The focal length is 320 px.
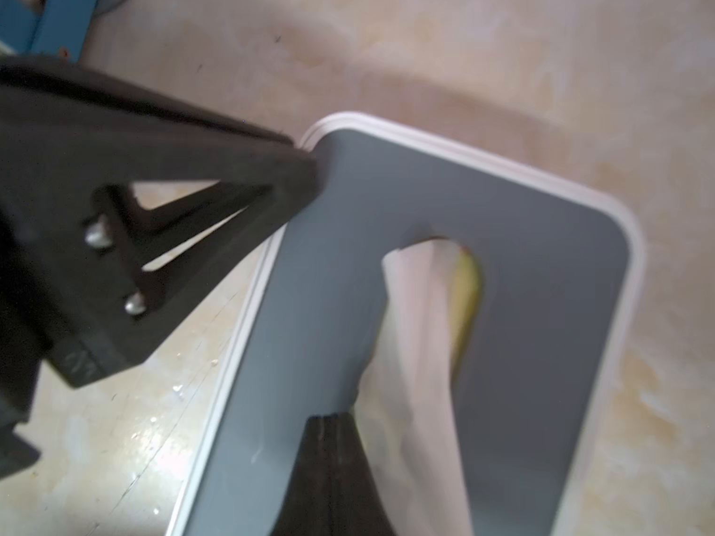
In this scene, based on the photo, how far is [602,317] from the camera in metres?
0.11

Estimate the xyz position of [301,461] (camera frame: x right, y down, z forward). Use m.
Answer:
(-0.014, 0.042, 0.075)

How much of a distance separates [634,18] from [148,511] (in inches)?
14.17

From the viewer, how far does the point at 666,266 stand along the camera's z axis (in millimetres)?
178

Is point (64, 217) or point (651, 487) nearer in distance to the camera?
point (64, 217)

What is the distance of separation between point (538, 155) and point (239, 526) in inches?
8.16

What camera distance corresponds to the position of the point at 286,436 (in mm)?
109

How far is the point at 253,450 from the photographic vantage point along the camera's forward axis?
0.354 ft

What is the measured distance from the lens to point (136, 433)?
163 millimetres

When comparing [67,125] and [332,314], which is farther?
[332,314]

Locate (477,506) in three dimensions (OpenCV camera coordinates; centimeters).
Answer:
(3.9, 7.3, 11.1)

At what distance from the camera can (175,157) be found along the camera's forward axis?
73mm

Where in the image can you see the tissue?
[419,325]

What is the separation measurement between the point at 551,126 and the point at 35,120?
0.694ft

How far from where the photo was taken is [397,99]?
177mm

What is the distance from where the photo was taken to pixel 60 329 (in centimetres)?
7.1

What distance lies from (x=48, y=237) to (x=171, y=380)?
0.13 metres
